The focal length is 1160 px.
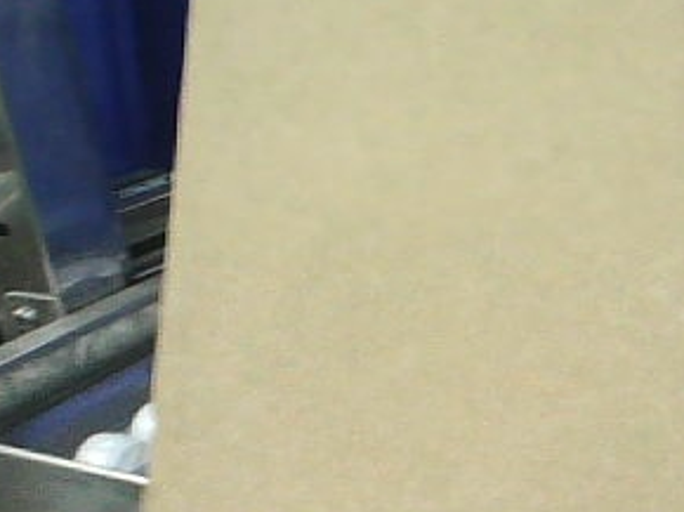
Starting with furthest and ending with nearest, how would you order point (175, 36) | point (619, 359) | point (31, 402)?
point (175, 36) → point (31, 402) → point (619, 359)

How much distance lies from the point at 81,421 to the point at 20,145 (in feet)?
0.446

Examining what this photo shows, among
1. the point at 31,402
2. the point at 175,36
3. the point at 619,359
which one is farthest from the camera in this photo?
the point at 175,36

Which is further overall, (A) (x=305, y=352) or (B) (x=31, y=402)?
(B) (x=31, y=402)

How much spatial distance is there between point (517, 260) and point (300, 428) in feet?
0.071

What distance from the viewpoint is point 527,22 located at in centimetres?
9.8

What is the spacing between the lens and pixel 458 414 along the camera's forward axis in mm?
89

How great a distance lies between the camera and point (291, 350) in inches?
3.63

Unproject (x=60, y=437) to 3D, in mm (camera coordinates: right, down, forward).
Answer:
(-133, 86, 561)

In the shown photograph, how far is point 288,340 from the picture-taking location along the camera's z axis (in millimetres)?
92

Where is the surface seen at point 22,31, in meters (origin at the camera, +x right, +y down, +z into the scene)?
(-0.148, -0.104, 0.567)

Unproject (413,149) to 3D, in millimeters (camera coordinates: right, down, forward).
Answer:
(6, -9, 96)

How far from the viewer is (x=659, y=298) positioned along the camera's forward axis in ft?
0.296

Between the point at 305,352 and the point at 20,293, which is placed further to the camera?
the point at 20,293

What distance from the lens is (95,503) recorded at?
43.9 centimetres

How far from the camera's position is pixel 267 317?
9.3cm

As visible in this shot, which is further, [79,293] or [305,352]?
[79,293]

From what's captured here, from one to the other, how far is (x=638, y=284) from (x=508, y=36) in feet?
0.078

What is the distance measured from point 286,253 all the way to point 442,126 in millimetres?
16

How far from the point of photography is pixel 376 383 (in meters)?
0.090

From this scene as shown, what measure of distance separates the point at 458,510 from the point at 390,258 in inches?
0.81

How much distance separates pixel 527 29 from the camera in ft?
0.322
